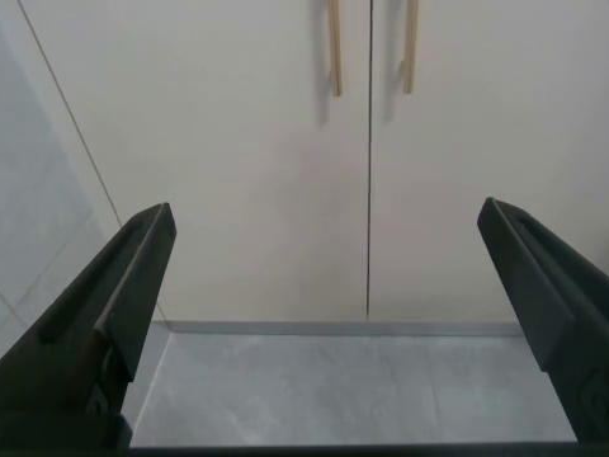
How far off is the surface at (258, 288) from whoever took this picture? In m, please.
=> 0.745 meters.
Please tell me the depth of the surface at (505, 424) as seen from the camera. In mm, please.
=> 707 millimeters.
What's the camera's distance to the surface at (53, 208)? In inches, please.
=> 22.3 inches.
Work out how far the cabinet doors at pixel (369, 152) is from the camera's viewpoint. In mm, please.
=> 562 millimeters.
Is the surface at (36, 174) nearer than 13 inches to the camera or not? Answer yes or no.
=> No.
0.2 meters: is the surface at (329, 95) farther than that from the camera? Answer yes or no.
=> Yes.
